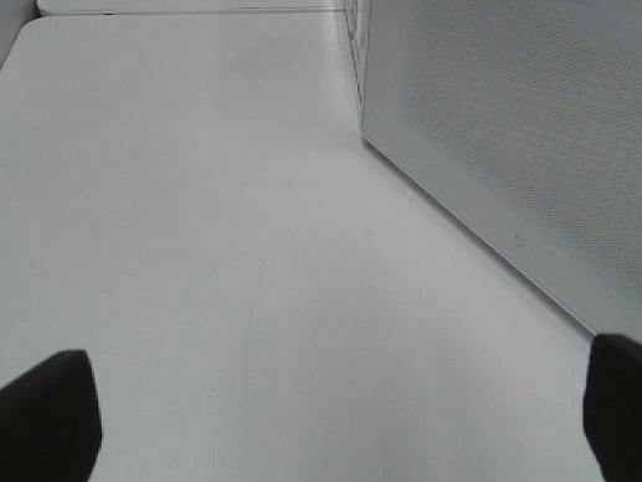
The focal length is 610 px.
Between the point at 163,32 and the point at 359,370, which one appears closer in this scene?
the point at 359,370

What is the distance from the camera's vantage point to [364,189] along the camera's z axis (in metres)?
0.508

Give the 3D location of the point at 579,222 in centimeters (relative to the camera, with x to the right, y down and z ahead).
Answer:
(15.8, -1.1, 37.3)

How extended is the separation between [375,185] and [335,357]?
16.5cm

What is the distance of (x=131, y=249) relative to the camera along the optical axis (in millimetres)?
468

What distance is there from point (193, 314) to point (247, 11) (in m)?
0.407

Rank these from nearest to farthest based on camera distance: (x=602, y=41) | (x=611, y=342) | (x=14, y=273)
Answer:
(x=611, y=342), (x=602, y=41), (x=14, y=273)

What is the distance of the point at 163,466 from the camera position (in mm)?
361

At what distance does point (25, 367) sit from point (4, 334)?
3.3cm

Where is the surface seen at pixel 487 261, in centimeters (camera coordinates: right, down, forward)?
(12.5, 1.5, 45.8)

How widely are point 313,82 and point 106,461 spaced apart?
0.391 meters

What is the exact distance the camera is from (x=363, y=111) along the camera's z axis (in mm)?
521

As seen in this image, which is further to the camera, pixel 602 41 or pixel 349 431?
pixel 349 431

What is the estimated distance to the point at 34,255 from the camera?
0.465 metres

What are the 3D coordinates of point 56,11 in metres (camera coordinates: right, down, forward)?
(-0.295, -0.256, 0.690)

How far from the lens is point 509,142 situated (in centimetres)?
39.0

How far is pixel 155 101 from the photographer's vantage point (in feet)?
1.921

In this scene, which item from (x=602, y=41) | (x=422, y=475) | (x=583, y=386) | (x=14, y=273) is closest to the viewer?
(x=602, y=41)

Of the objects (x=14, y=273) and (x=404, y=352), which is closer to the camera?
(x=404, y=352)

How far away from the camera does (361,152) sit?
539 mm

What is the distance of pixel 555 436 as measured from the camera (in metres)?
0.371

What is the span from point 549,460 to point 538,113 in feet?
0.667

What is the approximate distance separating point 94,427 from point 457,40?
0.339 m
